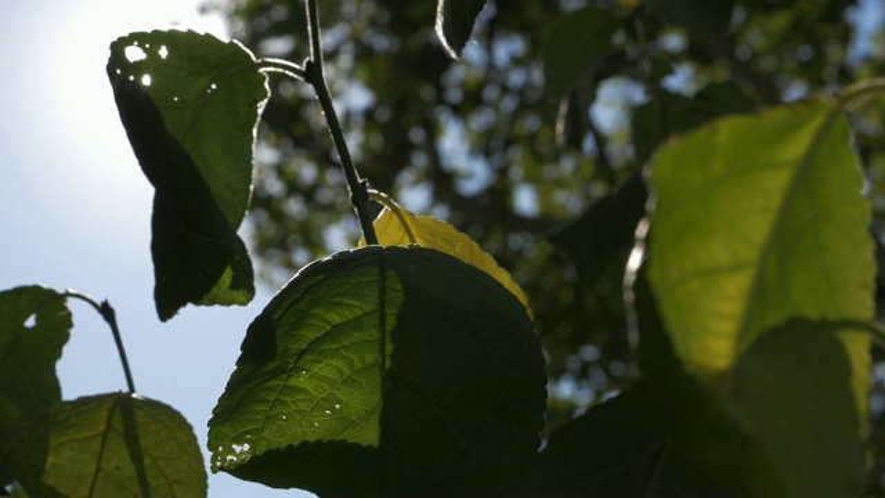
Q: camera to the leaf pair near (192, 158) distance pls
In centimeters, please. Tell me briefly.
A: Maybe 43.0 cm.
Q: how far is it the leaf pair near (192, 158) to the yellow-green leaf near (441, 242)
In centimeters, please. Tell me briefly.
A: Straight line: 6.7 cm.
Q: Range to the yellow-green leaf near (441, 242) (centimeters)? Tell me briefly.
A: It's roughly 46.0 cm from the lens.
